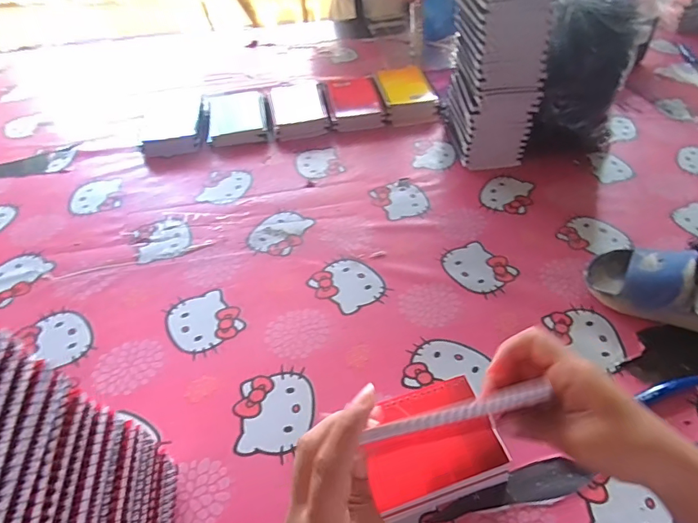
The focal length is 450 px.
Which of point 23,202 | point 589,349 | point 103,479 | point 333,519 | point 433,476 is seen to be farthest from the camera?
point 23,202

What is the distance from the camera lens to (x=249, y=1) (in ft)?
5.28

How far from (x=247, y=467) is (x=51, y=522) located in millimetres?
172

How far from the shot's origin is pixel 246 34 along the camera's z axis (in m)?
1.39

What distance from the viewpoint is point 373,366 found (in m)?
0.45

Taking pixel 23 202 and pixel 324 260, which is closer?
pixel 324 260

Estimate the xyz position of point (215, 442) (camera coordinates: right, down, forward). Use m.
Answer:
(-0.118, 0.163, 0.412)

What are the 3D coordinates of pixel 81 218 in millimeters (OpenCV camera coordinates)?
(-366, -59, 651)

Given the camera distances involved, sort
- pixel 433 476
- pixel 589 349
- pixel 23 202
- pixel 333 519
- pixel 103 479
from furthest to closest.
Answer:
pixel 23 202
pixel 589 349
pixel 433 476
pixel 103 479
pixel 333 519

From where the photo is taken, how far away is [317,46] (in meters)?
1.03

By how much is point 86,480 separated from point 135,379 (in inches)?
7.93

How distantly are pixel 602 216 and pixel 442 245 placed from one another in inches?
9.62

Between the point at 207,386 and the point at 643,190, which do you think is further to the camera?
the point at 643,190

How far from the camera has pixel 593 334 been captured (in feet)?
1.48

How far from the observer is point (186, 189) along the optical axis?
2.238ft

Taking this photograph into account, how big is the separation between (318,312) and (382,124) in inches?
15.68

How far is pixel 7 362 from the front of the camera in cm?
23.5

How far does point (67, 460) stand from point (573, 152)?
71.3cm

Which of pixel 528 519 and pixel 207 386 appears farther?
pixel 207 386

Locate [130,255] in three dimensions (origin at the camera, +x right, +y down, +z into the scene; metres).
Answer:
(-0.274, -0.008, 0.592)

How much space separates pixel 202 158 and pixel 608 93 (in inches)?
24.20

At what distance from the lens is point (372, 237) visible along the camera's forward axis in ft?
1.90

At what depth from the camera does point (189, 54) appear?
106.0 centimetres
